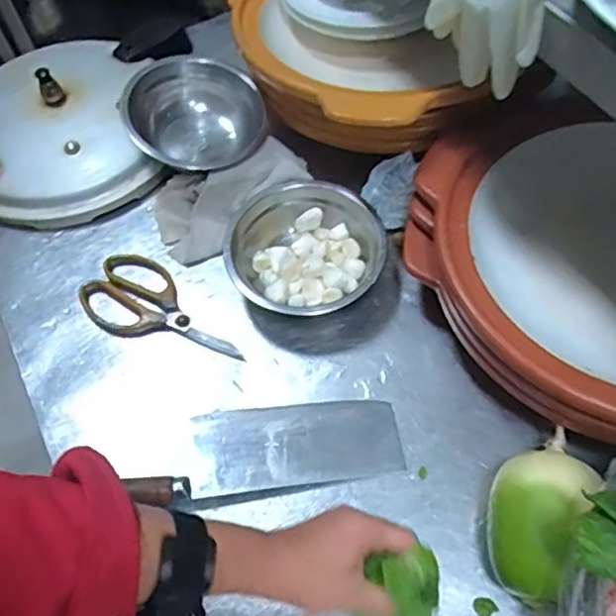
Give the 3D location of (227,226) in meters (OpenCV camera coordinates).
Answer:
(-0.092, -0.093, 0.700)

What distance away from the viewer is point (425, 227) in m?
0.629

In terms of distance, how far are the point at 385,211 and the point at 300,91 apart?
6.62 inches

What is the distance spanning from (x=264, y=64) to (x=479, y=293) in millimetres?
366

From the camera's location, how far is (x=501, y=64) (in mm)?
488

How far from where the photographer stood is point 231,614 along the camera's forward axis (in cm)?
53.3

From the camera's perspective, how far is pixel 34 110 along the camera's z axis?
30.78 inches

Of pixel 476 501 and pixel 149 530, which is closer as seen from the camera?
pixel 149 530

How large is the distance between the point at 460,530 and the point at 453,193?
329 millimetres

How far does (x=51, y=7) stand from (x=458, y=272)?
180.8 centimetres

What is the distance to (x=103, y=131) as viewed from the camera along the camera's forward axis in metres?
0.788

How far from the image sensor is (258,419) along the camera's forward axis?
61.4 centimetres

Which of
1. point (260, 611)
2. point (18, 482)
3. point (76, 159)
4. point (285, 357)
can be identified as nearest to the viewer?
point (18, 482)

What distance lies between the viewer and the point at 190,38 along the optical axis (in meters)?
0.934

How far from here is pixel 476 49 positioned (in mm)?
517

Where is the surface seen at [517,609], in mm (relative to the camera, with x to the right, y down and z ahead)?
(179, 257, 524)

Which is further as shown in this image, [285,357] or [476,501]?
[285,357]

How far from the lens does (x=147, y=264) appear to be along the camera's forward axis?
72.9 cm

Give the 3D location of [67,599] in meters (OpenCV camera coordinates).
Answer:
(-0.143, 0.174, 0.366)

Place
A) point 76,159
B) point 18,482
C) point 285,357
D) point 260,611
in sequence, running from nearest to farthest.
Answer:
point 18,482 < point 260,611 < point 285,357 < point 76,159

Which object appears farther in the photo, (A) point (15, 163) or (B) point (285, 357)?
(A) point (15, 163)

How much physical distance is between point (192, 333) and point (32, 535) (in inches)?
13.01
